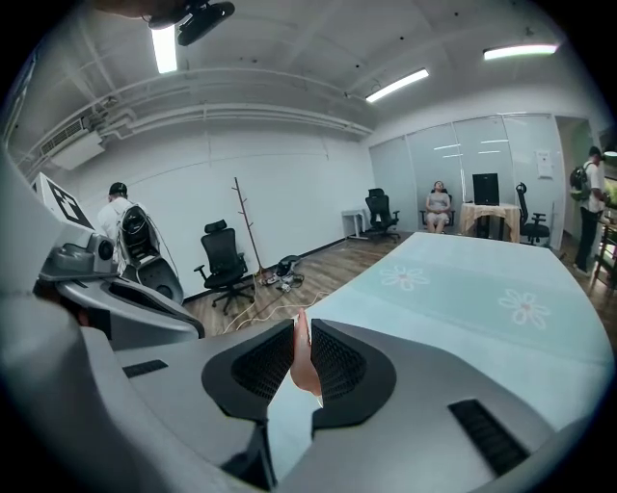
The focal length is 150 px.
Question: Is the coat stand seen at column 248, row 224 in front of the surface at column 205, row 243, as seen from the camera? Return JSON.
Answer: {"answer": false}

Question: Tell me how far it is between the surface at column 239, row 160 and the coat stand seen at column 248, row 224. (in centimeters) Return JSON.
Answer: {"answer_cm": 108.2}

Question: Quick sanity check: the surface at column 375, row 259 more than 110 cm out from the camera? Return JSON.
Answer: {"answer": true}

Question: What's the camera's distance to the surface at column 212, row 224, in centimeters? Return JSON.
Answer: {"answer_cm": 181.6}

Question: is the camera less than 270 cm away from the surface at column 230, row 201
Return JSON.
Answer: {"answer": true}

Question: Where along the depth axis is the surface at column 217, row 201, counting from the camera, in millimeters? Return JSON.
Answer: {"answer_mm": 1949}

